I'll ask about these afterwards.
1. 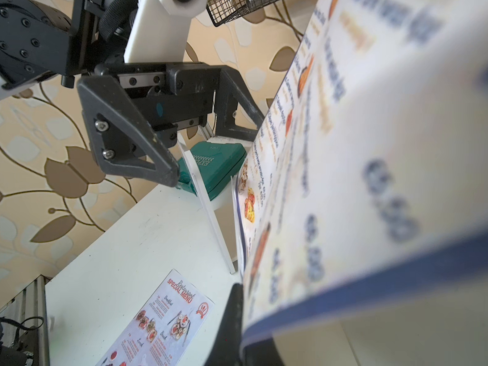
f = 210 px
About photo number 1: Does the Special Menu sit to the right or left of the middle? left
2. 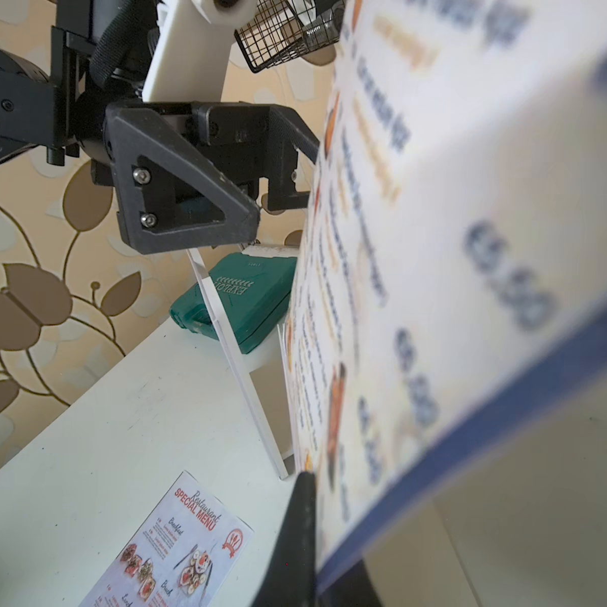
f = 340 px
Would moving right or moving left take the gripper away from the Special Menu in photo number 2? right
